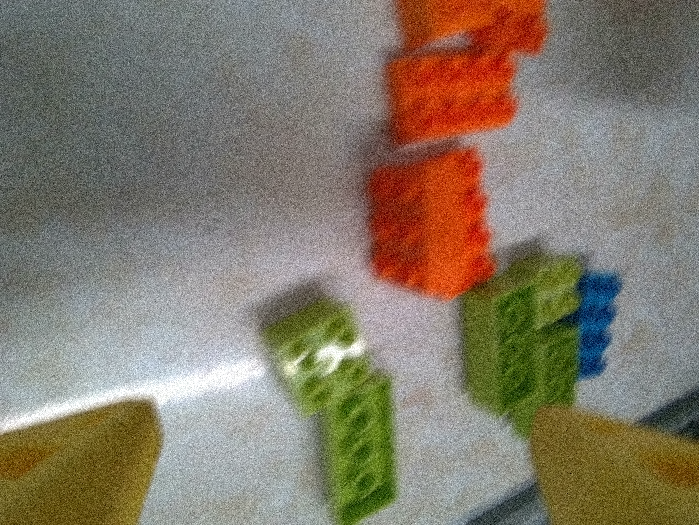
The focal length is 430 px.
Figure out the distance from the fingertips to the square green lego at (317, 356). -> 5.7 centimeters
